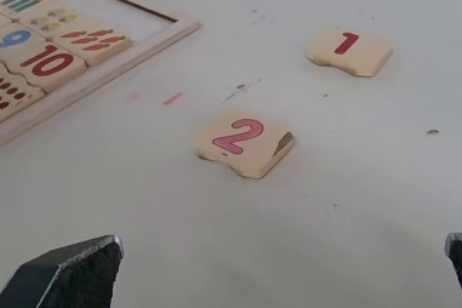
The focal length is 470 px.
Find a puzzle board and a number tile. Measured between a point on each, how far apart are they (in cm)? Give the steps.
Puzzle board: pixel (3, 40), depth: about 25.2 cm
Number tile: pixel (358, 53), depth: about 22.2 cm
Difference across the image: about 18.5 cm
Depth difference = 25.2 - 22.2 = 3.0 cm
Distance = sqrt(difference across the image^2 + depth difference^2) = sqrt(18.5^2 + 3.0^2) = 18.7 cm
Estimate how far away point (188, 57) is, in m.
0.234
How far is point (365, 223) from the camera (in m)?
0.159
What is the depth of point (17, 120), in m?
0.209
